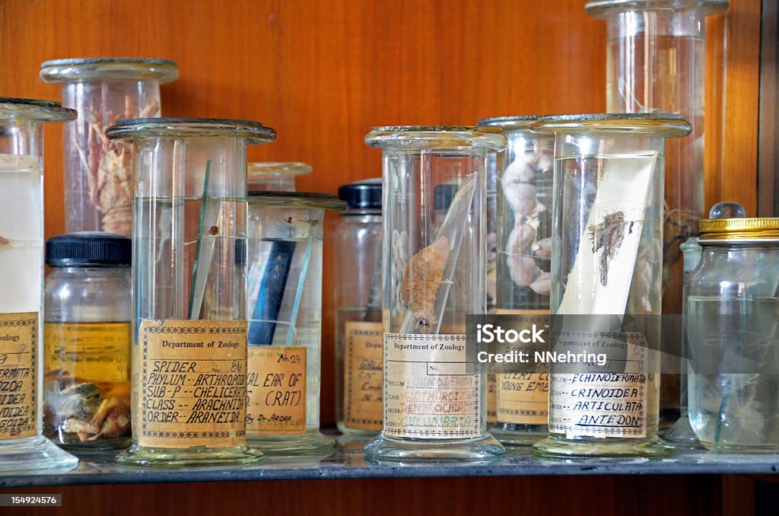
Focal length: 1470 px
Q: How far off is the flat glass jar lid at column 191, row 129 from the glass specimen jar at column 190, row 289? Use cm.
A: 9.3
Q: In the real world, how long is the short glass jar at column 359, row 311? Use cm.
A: 16.7
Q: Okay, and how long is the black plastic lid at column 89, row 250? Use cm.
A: 5.2
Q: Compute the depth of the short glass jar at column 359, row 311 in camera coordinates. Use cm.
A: 99.0
